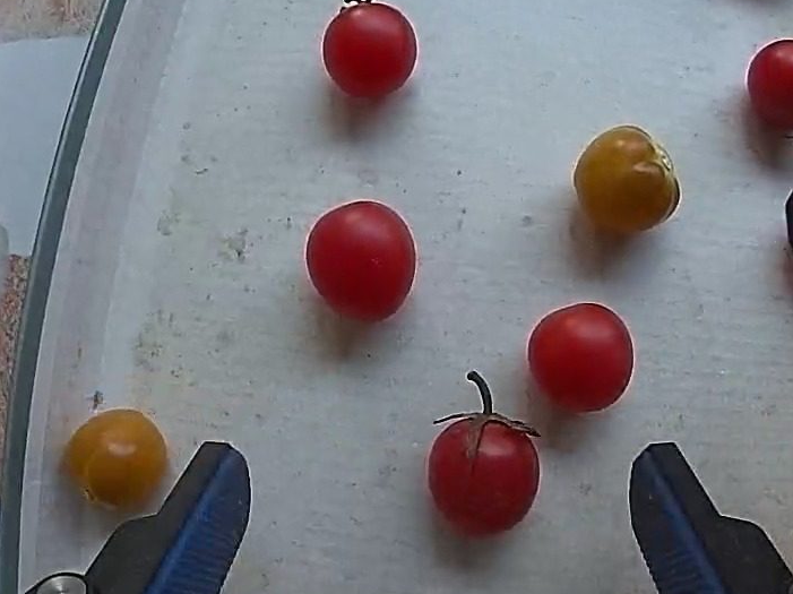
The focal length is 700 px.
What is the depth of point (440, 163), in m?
0.159
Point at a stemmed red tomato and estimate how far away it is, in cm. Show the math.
Position in the image: (482, 471)
Endpoints: (452, 528), (511, 420)
Size in pixels = √((511 - 452)² + (528 - 420)²) = 123 px
Physical size ≈ 2.4 cm
Depth = focal length × physical size / size in pixels = 700 × 2.4 / 123 = 13.7 cm
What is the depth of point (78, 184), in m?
0.133
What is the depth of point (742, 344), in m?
0.150
